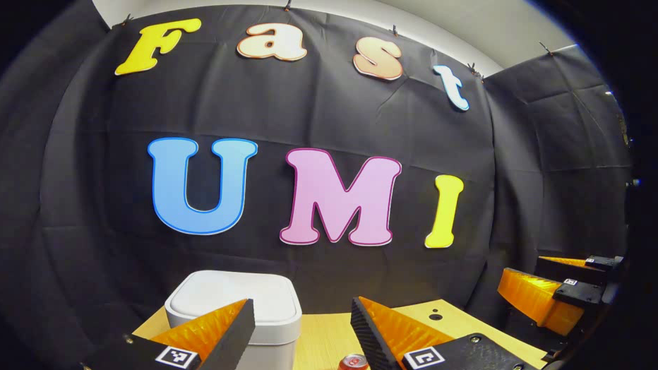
- the surface at (307, 241) distance from viewpoint: 64.9 centimetres
- camera-nearest of the garbage bin at pixel (271, 361) and the surface at (286, 81): The garbage bin at pixel (271, 361)
- the surface at (229, 118)/the surface at (467, 176) closer to camera: The surface at (229, 118)
- nearer the camera, the surface at (109, 212) or the surface at (436, 254): The surface at (109, 212)
- viewer distance to the surface at (399, 352): 7.3 centimetres
- d(the surface at (399, 352), the garbage bin at pixel (271, 361)): 29.3 centimetres
- the surface at (467, 176) → the surface at (229, 118) length: 88.8 centimetres
